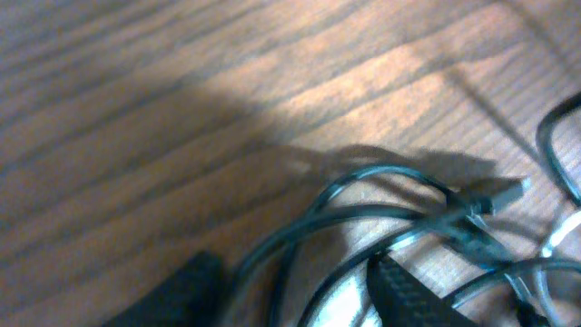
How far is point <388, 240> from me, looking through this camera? roughly 11.1 centimetres
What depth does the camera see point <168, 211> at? roughly 9.6 centimetres
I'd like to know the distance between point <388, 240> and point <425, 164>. roughly 3.3 centimetres
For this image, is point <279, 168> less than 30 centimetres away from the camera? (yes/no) yes
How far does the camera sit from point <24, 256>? roughly 8.7 centimetres
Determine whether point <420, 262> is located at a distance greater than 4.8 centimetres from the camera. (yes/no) yes
